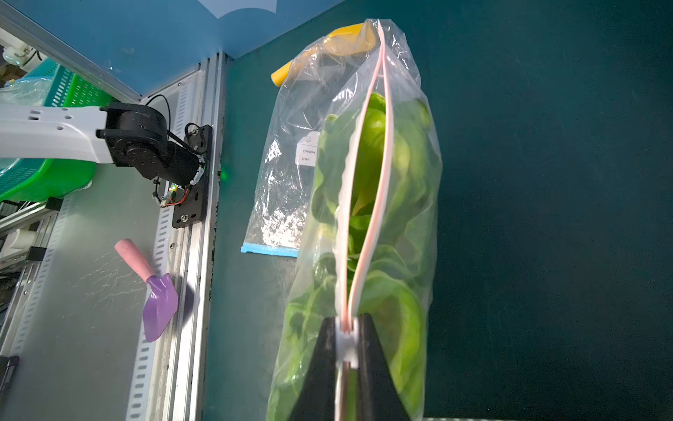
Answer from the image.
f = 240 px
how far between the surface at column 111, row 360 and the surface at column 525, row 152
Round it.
It's about 68 cm.
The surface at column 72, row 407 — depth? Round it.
Its depth is about 39 cm.
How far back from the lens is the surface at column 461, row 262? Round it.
It's roughly 26 cm from the lens.
